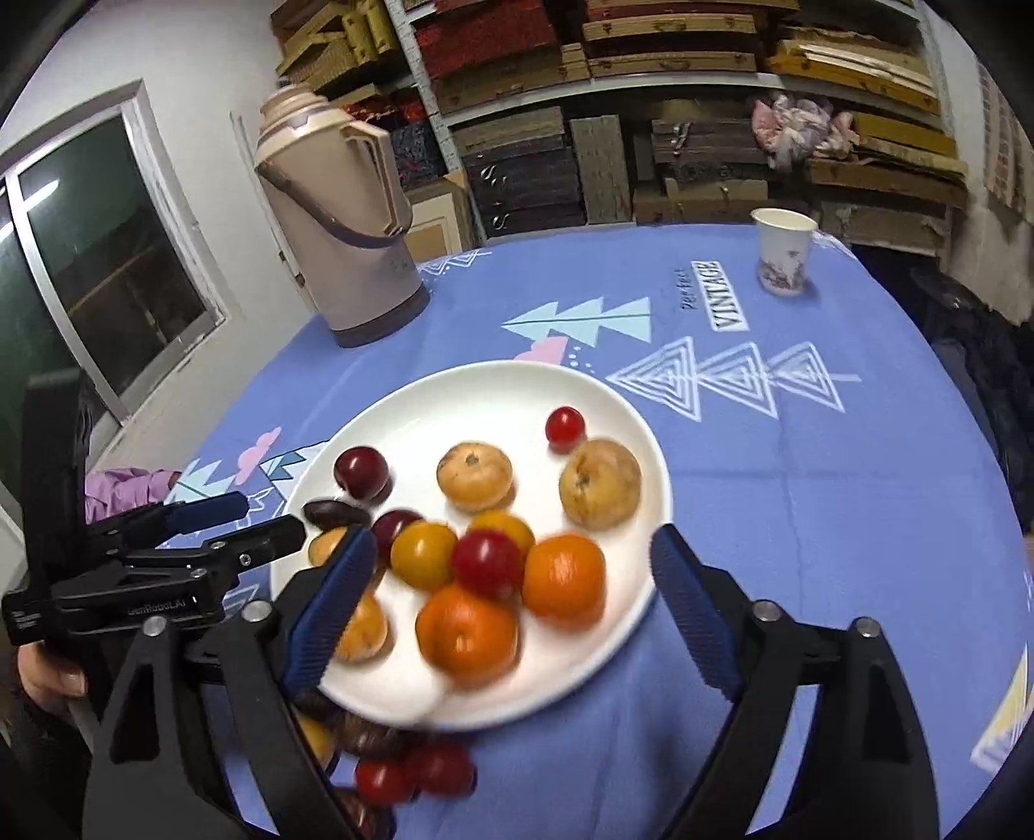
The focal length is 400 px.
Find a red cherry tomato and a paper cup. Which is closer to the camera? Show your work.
Red cherry tomato: at (565, 427), depth: about 24.9 cm
Paper cup: at (784, 231), depth: about 28.9 cm
Comparison: 24.9 < 28.9
Closer: red cherry tomato
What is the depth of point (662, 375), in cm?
30.4
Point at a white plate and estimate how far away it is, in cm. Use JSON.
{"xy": [501, 404], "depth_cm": 30.4}
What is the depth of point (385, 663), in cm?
18.5
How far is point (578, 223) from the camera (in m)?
1.27
